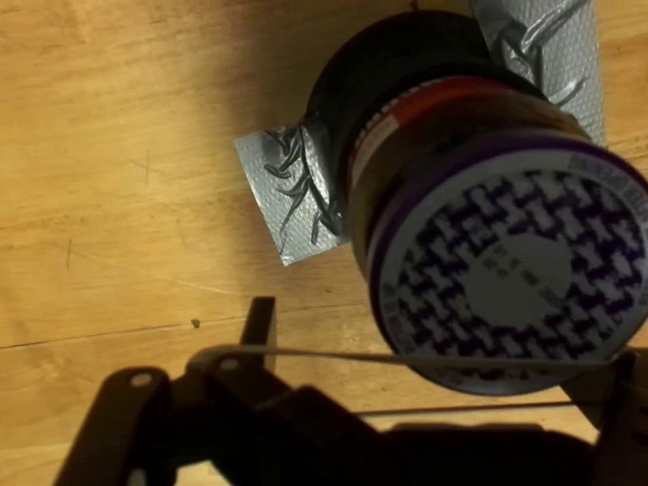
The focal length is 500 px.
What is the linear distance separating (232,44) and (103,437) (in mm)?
174

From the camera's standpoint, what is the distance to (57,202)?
0.811 ft

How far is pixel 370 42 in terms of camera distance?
20.3 cm

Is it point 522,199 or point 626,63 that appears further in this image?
point 626,63

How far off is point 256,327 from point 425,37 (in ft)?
0.44

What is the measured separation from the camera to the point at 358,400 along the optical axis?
1.000ft

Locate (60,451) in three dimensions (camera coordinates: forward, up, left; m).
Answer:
(0.321, -0.137, 0.173)

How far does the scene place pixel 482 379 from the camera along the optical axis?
12.1 cm

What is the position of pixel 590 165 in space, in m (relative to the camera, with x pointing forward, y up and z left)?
(0.096, 0.015, -0.051)

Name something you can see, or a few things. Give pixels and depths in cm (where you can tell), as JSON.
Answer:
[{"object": "thin rubber band", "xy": [327, 354]}, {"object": "black round holder", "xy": [347, 82], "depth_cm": 20.0}]

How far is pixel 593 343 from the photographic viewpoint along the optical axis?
0.377 feet

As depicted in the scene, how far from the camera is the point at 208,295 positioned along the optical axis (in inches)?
10.68

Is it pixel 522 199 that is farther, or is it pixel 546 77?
pixel 546 77

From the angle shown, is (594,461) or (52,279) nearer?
(594,461)

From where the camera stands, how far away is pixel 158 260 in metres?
0.26

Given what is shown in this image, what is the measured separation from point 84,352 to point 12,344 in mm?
41

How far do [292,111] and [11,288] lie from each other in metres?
0.18

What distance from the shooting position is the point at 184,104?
0.740 feet
